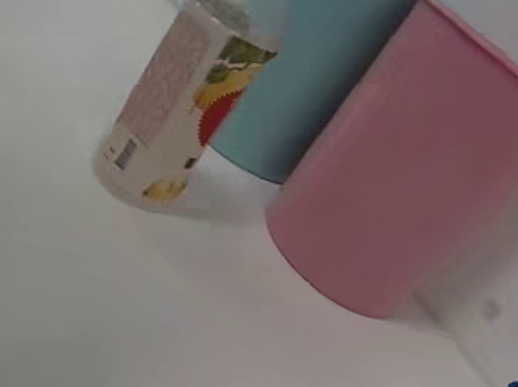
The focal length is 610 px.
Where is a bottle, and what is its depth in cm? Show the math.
Pixel: (226, 25)
Endpoints: (167, 36), (248, 82)
Size in pixels = sqrt((248 - 167)**2 + (82 - 36)**2) = 93 px
Physical size ~ 5.8 cm
Depth = focal length * physical size / size in pixels = 610 * 5.8 / 93 = 38.0 cm
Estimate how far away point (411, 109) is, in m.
0.426
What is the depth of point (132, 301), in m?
0.351
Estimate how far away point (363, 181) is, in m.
0.454
